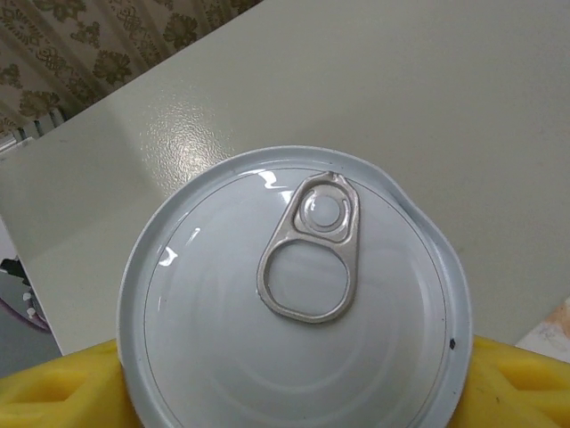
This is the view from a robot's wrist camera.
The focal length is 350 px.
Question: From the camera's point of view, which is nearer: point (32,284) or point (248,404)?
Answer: point (248,404)

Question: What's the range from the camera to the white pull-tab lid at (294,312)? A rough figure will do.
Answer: around 73 millimetres

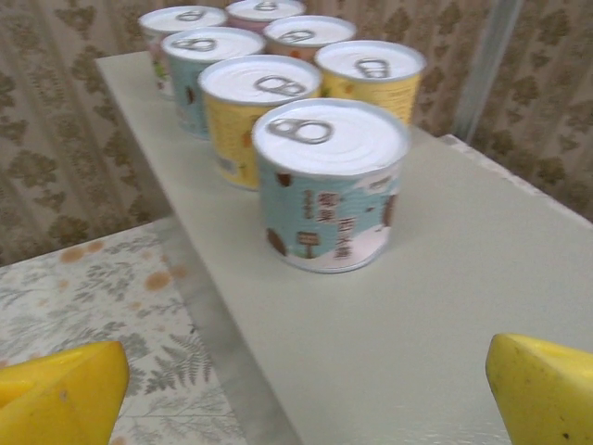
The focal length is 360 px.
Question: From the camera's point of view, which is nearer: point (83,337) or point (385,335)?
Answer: point (385,335)

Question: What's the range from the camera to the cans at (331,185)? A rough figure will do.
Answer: around 151 millimetres

